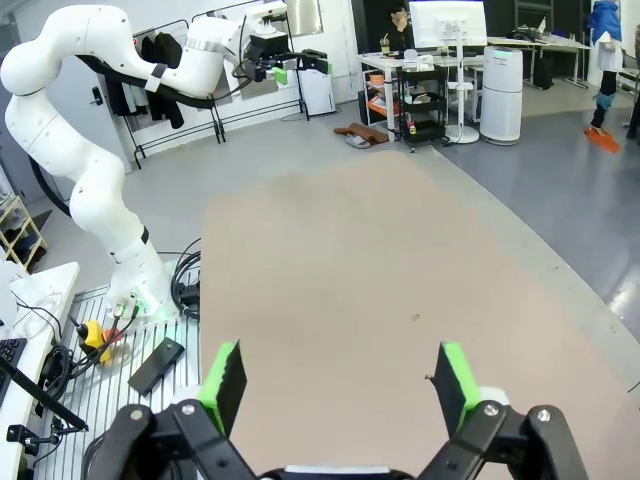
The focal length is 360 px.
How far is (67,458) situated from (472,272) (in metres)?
0.927

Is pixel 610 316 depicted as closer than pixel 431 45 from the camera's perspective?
Yes

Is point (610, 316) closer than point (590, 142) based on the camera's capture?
Yes

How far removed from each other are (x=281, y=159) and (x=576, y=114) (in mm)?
3616

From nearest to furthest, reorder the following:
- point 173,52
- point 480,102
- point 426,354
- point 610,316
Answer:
1. point 426,354
2. point 610,316
3. point 173,52
4. point 480,102

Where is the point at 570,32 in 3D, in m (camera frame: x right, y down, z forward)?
(4.189, -3.612, 4.081)

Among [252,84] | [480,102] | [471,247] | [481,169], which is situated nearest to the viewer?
[471,247]

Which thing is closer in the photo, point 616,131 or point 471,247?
point 471,247

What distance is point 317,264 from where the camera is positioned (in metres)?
0.688

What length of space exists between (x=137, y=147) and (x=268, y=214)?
3.697 meters

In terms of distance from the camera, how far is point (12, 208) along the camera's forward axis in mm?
2249

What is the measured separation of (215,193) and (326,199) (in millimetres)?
2194

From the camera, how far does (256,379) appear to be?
507 mm

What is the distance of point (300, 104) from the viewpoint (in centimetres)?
393.5

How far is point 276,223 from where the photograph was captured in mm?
821

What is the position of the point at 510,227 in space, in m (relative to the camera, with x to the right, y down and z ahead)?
(1.181, -0.129, 1.998)

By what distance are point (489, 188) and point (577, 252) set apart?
0.833m

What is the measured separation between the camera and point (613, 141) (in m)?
2.767

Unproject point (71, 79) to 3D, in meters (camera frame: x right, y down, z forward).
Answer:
(-2.577, -1.748, 2.746)

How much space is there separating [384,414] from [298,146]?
10.249 feet

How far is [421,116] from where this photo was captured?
10.191 feet

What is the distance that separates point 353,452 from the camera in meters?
0.400

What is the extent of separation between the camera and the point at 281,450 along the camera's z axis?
415 millimetres
